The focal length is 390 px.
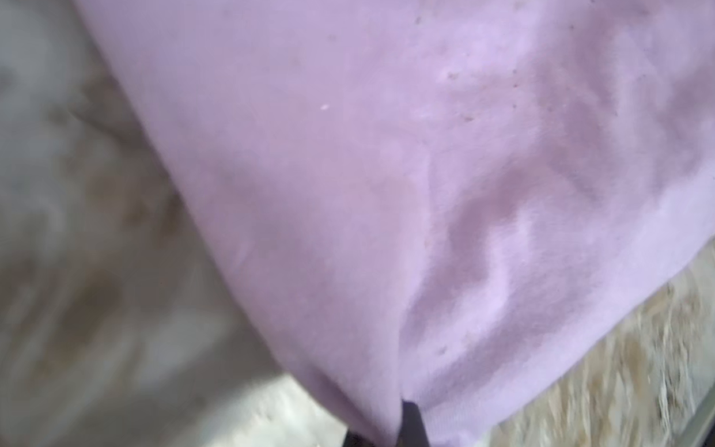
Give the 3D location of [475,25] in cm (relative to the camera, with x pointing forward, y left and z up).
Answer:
(12.2, -3.9, 6.1)

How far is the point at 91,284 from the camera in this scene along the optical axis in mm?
105

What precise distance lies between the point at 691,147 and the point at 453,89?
0.107 m

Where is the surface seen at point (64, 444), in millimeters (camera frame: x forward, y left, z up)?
(104, 71, -50)

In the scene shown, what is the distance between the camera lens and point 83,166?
103 mm

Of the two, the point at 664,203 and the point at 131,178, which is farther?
the point at 664,203

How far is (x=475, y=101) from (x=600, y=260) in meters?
0.070

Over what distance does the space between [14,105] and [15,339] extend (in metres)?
0.051

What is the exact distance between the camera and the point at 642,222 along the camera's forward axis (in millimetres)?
137

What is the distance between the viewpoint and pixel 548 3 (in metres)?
0.132

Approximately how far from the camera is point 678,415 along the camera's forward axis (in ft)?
0.921

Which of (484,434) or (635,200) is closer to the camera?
(635,200)

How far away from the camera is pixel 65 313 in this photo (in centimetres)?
10.3

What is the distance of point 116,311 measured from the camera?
108mm

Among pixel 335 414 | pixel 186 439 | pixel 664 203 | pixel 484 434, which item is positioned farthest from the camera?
pixel 484 434

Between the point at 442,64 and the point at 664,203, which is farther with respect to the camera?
the point at 664,203

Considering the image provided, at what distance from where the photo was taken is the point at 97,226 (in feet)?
0.344

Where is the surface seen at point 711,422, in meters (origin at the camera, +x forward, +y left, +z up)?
(0.307, -0.300, -0.157)

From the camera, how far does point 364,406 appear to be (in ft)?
0.305

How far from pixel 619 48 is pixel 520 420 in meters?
0.161

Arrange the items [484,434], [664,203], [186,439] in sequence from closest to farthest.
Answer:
[186,439]
[664,203]
[484,434]

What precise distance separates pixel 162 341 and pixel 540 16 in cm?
15.5
